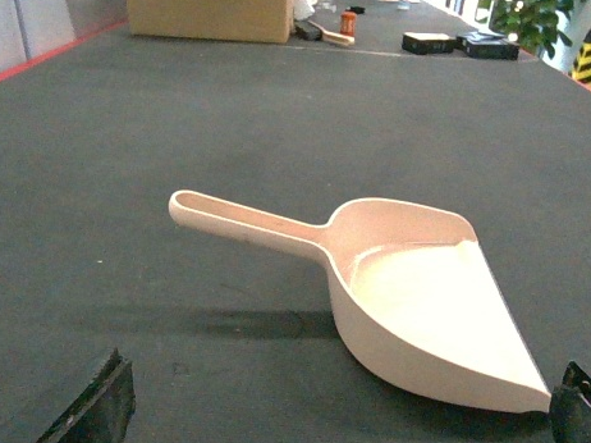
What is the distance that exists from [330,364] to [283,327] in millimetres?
54

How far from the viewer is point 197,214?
1.287 feet

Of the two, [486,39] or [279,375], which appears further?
[486,39]

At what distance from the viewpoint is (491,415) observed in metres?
0.327

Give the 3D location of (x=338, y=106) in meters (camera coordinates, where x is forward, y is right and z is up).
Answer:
(0.977, 0.083, 0.220)

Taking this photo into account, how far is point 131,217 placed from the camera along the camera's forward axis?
55.5 cm

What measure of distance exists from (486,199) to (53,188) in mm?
524

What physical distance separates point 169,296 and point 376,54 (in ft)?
4.014

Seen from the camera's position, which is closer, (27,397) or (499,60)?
(27,397)

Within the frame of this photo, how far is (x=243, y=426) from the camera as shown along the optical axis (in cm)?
31.9

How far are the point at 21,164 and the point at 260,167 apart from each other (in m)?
0.311

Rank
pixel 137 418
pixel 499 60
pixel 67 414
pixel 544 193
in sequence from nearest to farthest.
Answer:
1. pixel 67 414
2. pixel 137 418
3. pixel 544 193
4. pixel 499 60

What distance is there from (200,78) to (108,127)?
389mm

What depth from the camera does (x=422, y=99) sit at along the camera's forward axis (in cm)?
103.6

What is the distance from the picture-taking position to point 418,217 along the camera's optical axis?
505mm

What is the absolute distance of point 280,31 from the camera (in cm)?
154.6

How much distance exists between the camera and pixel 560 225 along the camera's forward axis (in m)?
0.564

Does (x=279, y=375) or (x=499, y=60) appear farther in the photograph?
(x=499, y=60)

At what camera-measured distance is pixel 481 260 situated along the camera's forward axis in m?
0.482

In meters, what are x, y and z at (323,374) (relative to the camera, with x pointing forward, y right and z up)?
(0.360, 0.020, -0.109)

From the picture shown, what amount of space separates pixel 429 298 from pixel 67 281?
313mm

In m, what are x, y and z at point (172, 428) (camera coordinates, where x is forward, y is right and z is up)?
(0.317, -0.077, -0.130)

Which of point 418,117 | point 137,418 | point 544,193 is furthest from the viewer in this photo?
point 418,117
